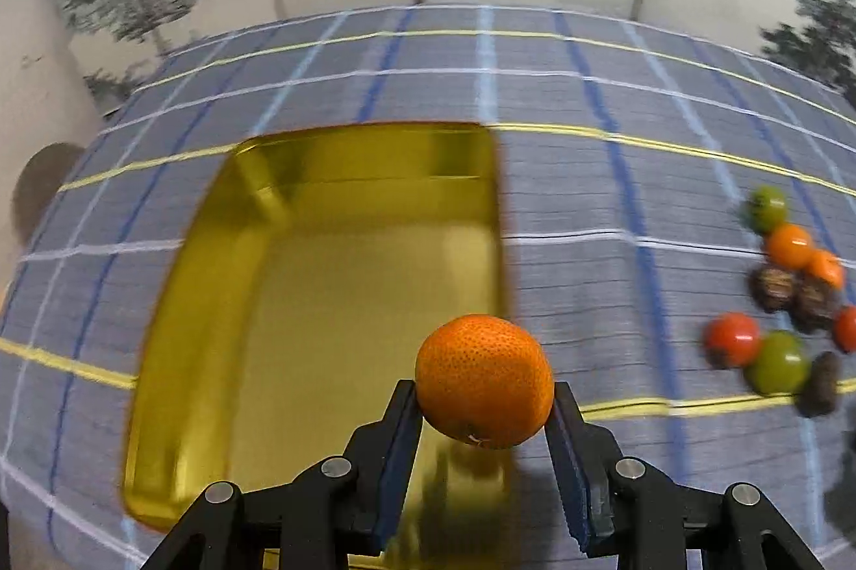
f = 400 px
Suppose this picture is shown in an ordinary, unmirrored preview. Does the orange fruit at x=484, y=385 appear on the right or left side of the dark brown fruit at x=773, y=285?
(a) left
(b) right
(a)
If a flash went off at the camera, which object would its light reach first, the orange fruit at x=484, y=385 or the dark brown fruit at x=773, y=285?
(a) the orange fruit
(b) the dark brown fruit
(a)
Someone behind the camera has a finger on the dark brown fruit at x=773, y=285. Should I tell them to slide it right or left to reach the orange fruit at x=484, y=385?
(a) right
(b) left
(b)
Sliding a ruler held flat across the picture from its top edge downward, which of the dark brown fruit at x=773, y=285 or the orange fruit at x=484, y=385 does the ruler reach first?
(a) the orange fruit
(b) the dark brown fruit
(b)
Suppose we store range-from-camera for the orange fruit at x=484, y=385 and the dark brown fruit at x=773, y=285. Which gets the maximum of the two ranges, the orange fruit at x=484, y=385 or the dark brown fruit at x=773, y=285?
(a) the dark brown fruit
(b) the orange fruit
(a)
